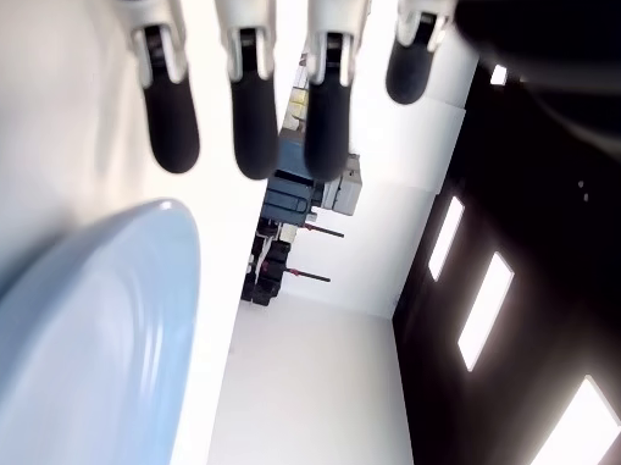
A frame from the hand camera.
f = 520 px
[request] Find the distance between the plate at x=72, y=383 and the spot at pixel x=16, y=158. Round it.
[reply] 0.07 m
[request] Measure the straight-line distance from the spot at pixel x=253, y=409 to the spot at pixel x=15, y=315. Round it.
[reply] 4.12 m
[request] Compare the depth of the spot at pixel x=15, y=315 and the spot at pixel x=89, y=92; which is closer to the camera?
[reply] The spot at pixel x=15, y=315
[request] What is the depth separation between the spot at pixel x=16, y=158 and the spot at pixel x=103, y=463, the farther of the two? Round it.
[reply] 0.07 m
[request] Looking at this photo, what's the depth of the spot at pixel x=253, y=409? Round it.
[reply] 3.92 m
